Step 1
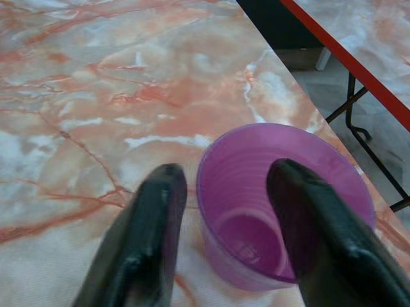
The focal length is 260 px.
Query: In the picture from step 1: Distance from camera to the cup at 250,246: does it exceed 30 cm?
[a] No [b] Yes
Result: [a] No
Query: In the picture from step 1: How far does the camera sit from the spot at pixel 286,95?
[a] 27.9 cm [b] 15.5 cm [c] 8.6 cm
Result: [a] 27.9 cm
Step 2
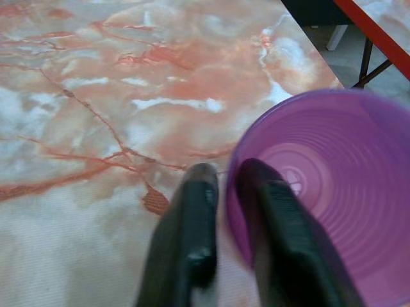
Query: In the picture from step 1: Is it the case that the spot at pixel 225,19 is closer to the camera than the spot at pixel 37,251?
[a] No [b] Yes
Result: [a] No
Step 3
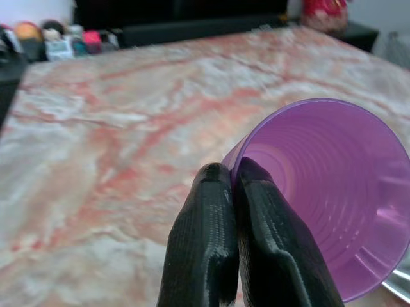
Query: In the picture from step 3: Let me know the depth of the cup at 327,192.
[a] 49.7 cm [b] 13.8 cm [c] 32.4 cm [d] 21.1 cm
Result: [b] 13.8 cm
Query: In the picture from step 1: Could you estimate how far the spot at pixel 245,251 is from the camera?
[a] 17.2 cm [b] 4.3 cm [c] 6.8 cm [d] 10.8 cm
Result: [a] 17.2 cm
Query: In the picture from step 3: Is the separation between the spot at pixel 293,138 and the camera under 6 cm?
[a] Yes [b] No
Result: [b] No
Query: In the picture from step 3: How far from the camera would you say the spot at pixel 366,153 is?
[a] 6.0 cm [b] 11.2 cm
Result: [b] 11.2 cm
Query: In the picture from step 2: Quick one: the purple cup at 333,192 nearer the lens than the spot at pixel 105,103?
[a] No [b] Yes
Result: [b] Yes
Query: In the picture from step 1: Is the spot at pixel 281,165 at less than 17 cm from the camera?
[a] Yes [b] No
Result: [a] Yes
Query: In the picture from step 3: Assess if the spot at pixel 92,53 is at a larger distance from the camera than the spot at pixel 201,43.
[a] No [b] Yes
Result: [b] Yes
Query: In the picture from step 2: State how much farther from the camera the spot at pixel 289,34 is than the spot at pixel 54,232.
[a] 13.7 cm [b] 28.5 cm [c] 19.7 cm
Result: [a] 13.7 cm
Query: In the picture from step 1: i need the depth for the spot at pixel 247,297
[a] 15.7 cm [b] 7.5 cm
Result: [a] 15.7 cm
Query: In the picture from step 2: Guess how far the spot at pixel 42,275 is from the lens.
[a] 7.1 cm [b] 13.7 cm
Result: [b] 13.7 cm
